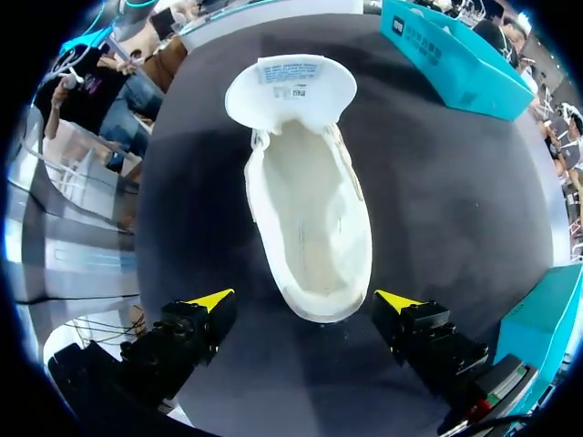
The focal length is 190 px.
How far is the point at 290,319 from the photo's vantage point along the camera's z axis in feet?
0.704

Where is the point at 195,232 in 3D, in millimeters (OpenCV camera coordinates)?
(-159, 13, 248)

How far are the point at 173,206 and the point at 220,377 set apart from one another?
0.941 ft

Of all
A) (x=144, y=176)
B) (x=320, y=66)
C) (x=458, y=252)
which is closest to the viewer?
(x=320, y=66)

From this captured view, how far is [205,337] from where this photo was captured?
6.8cm

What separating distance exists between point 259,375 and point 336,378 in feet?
0.353

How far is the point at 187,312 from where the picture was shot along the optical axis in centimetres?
6.9

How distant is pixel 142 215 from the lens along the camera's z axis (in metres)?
0.269

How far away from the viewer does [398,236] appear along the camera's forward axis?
0.218m

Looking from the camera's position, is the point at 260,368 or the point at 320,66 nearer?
the point at 320,66

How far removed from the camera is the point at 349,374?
0.192m

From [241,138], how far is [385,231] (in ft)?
0.816

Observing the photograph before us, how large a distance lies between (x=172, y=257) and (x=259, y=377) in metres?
0.223

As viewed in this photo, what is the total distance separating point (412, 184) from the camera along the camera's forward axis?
228mm

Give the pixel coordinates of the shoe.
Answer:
(309, 209)

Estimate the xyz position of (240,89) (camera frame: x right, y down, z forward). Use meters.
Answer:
(-0.038, -0.080, 0.089)

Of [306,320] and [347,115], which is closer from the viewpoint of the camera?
[306,320]

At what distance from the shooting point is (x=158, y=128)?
0.309 metres
